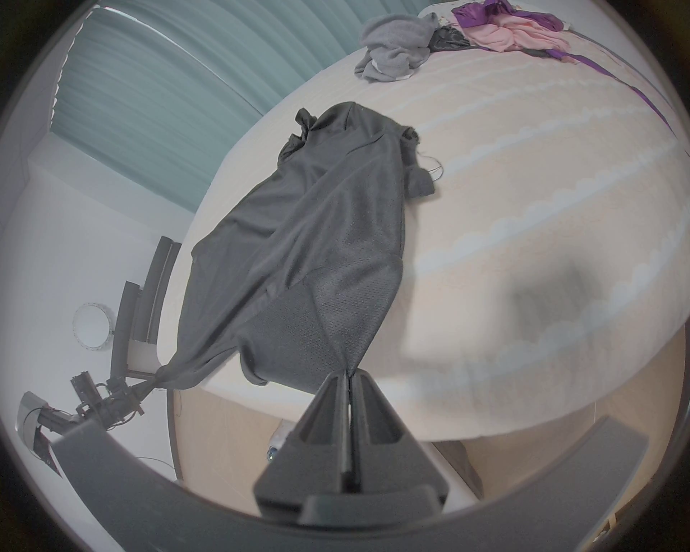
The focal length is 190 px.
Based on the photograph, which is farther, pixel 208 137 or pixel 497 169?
pixel 208 137

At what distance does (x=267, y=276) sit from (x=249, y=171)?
417 millimetres

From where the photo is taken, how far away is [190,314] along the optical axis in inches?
12.84

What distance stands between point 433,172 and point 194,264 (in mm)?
566

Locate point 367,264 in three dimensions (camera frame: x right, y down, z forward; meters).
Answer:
(0.015, -0.008, 0.119)

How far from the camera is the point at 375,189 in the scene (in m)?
0.136

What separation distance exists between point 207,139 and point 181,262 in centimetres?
142.3

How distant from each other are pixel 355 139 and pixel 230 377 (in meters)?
0.353

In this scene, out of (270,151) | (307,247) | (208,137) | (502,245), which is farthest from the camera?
(208,137)

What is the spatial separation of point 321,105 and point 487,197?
47.3 cm

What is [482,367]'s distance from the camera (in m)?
0.086

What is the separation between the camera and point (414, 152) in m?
0.157

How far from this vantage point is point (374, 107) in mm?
227

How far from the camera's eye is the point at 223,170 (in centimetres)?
81.9

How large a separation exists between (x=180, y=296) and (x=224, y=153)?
65.15 inches

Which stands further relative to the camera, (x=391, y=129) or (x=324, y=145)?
(x=324, y=145)

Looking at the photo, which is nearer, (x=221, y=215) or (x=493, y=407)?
(x=493, y=407)

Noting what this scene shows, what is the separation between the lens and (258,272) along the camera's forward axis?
20.0 cm

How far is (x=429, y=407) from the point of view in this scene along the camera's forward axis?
95mm

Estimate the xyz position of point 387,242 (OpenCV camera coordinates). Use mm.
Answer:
(29, -23, 124)

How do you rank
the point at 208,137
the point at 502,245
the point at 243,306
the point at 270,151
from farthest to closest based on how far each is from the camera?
1. the point at 208,137
2. the point at 270,151
3. the point at 243,306
4. the point at 502,245

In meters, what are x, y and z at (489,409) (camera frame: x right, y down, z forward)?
(0.086, 0.078, 0.077)

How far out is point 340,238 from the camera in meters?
0.139
